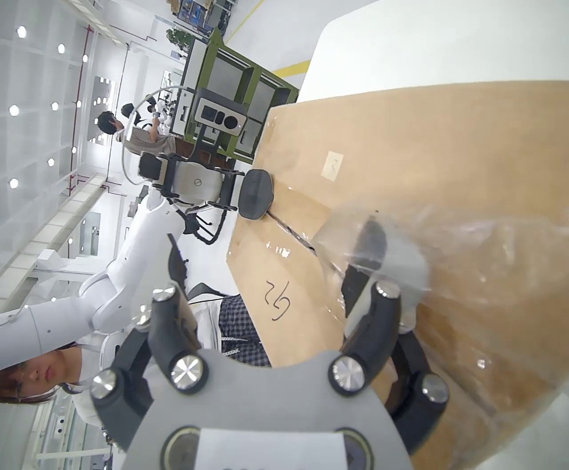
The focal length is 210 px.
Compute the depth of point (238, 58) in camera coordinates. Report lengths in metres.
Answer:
~1.366 m
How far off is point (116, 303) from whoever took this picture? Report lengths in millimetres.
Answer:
~392 mm
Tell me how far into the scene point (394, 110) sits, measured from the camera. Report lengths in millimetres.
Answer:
~121 mm
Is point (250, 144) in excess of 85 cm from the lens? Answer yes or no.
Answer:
Yes
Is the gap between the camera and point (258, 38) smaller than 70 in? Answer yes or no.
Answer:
No
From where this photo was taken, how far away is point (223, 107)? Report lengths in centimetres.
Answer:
~26.3 cm
